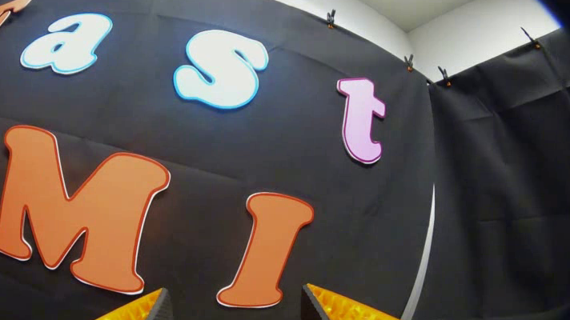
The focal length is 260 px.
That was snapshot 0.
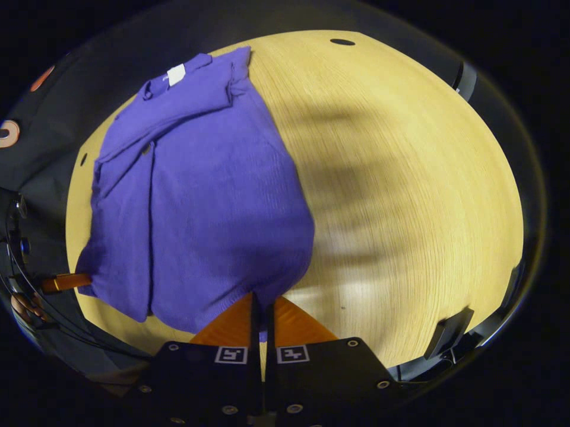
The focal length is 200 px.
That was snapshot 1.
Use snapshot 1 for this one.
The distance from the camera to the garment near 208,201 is 176 mm.
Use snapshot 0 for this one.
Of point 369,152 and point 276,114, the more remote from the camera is point 369,152.
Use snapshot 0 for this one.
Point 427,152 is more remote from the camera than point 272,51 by 210 mm.
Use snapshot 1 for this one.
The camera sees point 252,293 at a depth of 139 mm.
